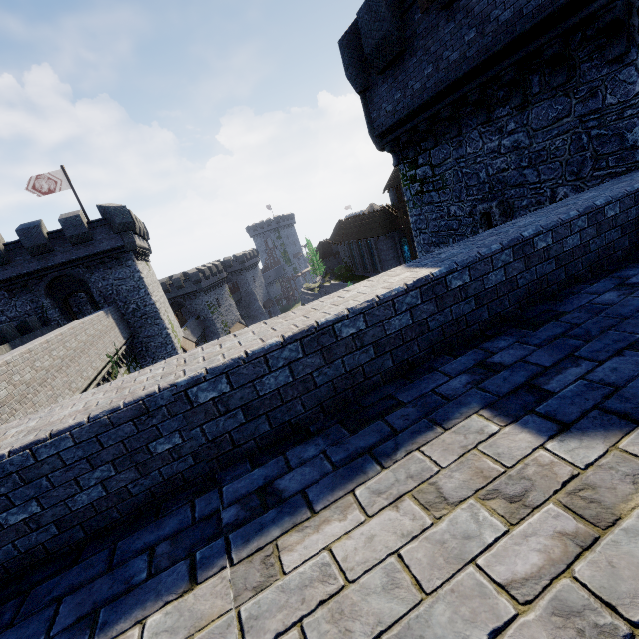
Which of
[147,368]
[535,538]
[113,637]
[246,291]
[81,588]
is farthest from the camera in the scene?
[246,291]

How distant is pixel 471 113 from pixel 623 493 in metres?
10.3

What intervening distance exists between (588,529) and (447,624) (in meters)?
0.92

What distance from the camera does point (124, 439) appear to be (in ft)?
8.95

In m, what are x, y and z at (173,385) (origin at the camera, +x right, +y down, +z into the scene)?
(-1.29, 0.59, 2.82)

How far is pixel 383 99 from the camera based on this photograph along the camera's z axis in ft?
36.9

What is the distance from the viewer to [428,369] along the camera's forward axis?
145 inches

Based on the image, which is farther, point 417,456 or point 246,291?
point 246,291

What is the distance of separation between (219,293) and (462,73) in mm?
51724

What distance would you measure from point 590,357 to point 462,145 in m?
8.98

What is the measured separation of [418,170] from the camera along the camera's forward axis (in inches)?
461

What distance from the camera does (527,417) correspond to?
8.41ft

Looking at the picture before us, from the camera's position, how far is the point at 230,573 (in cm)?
211

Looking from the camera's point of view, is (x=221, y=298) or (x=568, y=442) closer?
(x=568, y=442)

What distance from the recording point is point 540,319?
4031mm

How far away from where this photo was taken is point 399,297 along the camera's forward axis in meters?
3.55

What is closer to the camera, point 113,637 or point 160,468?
point 113,637

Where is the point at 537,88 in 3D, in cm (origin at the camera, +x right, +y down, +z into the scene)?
(509, -540, 746)

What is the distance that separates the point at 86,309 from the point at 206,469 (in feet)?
114

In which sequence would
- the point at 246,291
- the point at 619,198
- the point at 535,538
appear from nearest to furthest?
the point at 535,538 → the point at 619,198 → the point at 246,291

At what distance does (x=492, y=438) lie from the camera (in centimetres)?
246

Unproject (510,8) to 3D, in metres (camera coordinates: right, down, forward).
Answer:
(4.15, -6.75, 6.93)

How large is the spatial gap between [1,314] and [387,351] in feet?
96.2
